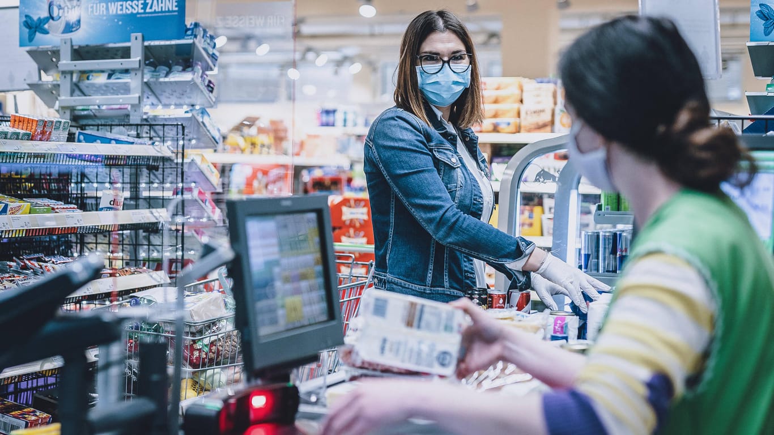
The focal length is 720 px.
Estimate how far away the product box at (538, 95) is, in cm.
550.0
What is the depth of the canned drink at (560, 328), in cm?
192.5
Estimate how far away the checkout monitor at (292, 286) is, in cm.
130.3
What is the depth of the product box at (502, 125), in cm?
550.0
